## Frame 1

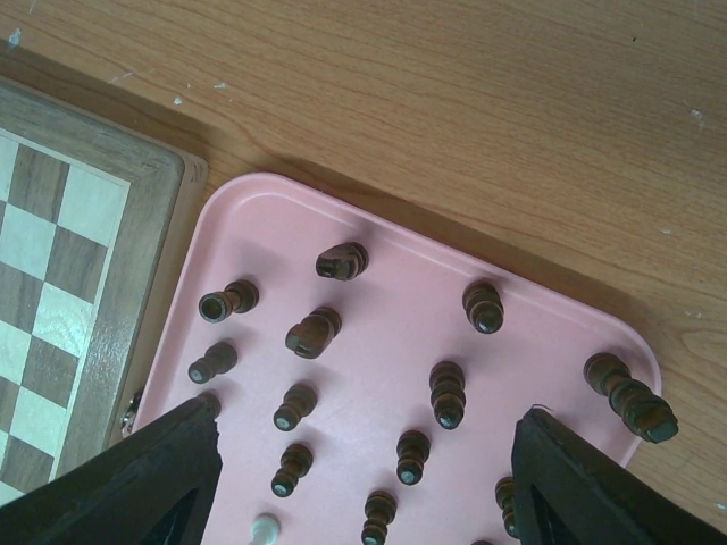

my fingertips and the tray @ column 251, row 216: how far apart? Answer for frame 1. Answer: 14.8 centimeters
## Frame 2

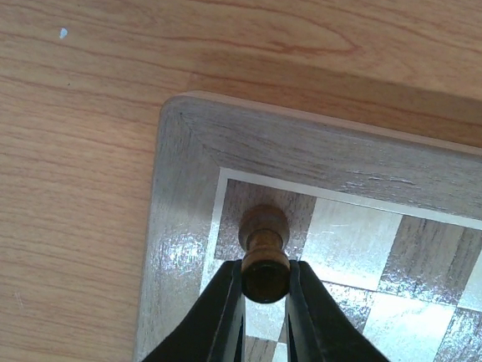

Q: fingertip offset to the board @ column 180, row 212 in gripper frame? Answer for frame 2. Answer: 3.0 centimeters to the left; 0.9 centimeters up; 2.2 centimeters forward
